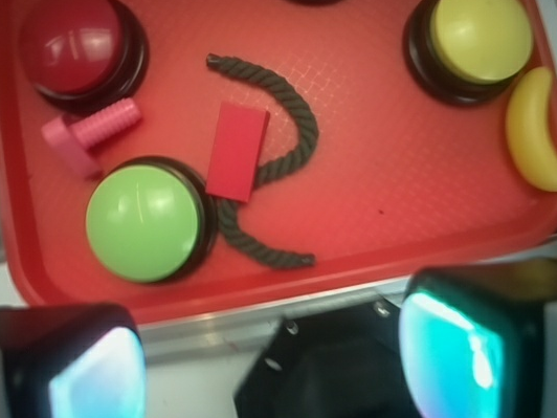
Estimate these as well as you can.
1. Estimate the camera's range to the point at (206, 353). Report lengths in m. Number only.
0.236
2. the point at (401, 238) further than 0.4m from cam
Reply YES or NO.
NO.
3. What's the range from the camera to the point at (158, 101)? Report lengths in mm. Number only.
237
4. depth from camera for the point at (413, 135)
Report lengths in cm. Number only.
24.3
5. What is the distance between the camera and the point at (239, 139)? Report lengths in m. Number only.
0.221
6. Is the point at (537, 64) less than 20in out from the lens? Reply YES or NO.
YES.
